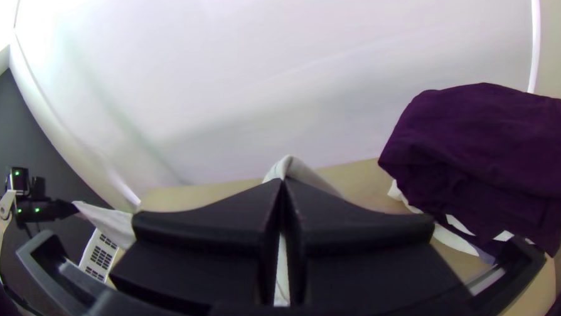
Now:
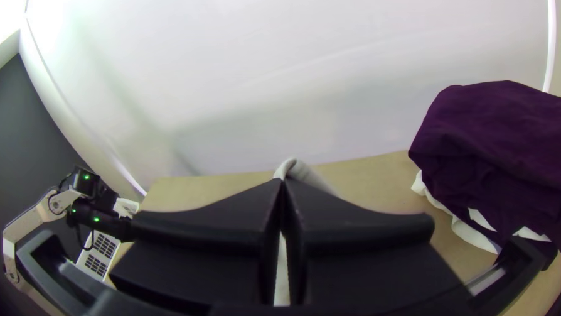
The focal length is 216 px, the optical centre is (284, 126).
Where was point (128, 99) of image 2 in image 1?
[116, 112]
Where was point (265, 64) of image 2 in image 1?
[242, 76]
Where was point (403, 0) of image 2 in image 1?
[377, 7]
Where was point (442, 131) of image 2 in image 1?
[411, 140]
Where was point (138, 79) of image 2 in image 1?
[125, 93]
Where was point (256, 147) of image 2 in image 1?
[240, 156]
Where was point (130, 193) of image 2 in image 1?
[123, 205]
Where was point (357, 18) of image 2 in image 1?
[330, 28]
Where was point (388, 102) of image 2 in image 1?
[366, 108]
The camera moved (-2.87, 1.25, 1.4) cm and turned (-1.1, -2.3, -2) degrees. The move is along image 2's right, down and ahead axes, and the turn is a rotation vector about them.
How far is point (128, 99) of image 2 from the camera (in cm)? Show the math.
Same point in image 1: (116, 112)
Lens distortion: too large to triangulate
Depth ≈ 62.2 cm
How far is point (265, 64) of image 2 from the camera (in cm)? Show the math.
Same point in image 1: (242, 76)
Lens distortion: small
Corrected for the turn = (242, 76) rotated by (1.1, 2.3, 2) degrees = (253, 71)
Disparity in x = 253 - 265 = -12 px
Pixels from centre = 253 - 284 = -31 px
Depth = (focal length * move right - pixels from centre * move ahead) / disparity = (216 * (-2.87) - (-31) * 1.4) / (-12) = (-619.92 - (-43.4)) / (-12) = -576.52 / (-12) = 48.0 cm
